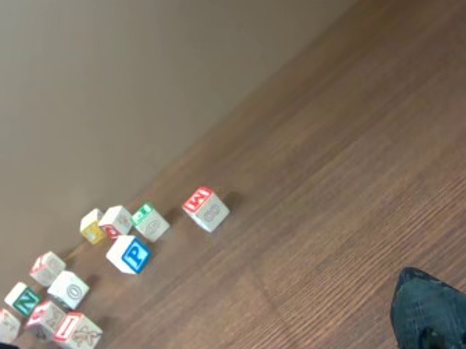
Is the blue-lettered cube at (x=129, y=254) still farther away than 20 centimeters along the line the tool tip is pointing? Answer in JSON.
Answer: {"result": true}
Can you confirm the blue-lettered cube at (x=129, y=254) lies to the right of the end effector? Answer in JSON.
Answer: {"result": false}
